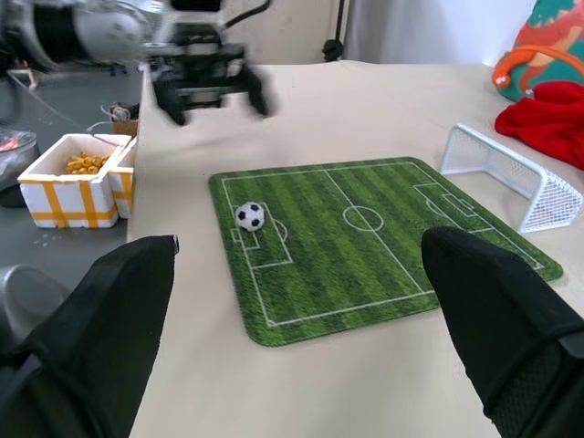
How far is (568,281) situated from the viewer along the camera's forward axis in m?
0.240

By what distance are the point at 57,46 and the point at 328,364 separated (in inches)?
14.19

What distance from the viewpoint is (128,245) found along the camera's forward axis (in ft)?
0.272

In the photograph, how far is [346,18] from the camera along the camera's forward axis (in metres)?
1.152

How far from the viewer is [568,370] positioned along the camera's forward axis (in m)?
0.057

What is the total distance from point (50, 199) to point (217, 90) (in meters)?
1.265

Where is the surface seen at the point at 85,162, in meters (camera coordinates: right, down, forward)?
(-0.835, -0.229, 1.454)

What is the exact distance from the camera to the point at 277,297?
0.214m

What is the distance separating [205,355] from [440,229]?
0.454 feet

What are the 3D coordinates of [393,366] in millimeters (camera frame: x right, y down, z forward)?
(53, 75, 181)

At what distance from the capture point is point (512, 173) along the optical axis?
349mm

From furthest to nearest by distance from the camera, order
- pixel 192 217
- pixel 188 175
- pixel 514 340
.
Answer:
pixel 188 175 > pixel 192 217 > pixel 514 340

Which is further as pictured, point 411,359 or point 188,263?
point 188,263

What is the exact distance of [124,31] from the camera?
318mm

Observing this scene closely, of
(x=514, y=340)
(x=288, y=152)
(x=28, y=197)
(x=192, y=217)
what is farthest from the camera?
(x=28, y=197)

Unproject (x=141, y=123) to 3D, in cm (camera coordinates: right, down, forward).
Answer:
(-17.3, -11.2, 41.9)

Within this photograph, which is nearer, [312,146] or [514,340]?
[514,340]

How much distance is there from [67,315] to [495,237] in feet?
0.958

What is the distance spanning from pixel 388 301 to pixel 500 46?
82.6 centimetres

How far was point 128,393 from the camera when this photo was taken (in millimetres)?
71

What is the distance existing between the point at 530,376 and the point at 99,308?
0.076 metres

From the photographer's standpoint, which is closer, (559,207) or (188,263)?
(188,263)

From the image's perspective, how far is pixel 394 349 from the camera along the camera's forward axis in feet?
0.623
